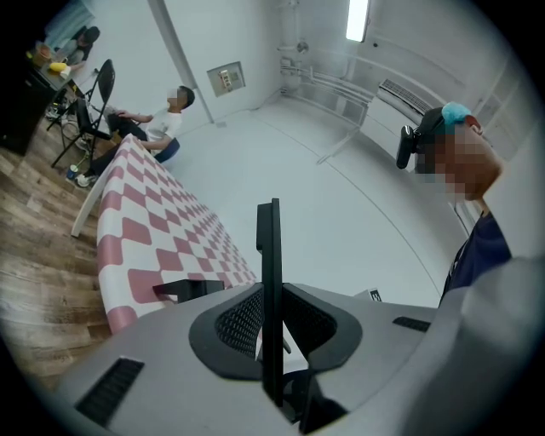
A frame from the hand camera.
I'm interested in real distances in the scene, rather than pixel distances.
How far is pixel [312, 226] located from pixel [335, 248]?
0.282 m

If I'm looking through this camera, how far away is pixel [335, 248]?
1.040 m

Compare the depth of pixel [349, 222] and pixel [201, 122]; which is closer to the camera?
pixel [349, 222]

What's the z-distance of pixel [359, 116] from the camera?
1.370 m

